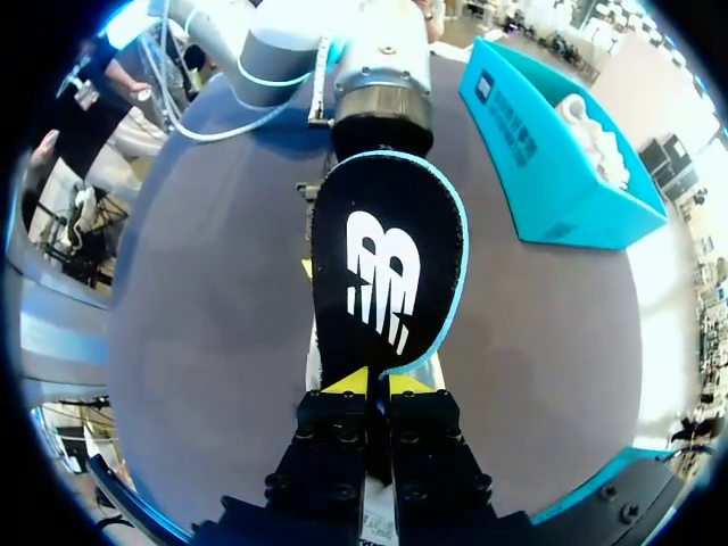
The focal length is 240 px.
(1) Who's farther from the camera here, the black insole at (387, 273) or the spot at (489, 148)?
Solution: the spot at (489, 148)
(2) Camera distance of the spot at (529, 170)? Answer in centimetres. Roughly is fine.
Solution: 23 centimeters
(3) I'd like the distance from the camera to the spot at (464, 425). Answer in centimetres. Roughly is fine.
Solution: 20 centimeters
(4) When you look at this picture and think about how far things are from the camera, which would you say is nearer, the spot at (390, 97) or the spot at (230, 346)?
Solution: the spot at (390, 97)
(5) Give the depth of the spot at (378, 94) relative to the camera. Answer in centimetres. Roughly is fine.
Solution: 11 centimeters
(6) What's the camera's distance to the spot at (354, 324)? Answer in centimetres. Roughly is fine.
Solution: 11 centimeters
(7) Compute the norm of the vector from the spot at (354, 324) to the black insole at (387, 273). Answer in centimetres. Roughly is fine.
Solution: 3 centimeters
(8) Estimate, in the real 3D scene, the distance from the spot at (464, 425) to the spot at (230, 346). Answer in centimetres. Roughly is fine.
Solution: 26 centimeters
